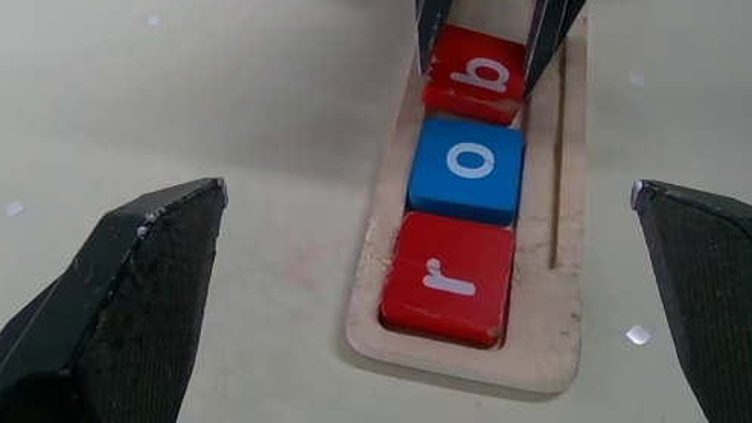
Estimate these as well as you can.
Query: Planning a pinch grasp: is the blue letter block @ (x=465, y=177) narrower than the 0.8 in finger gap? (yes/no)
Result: No
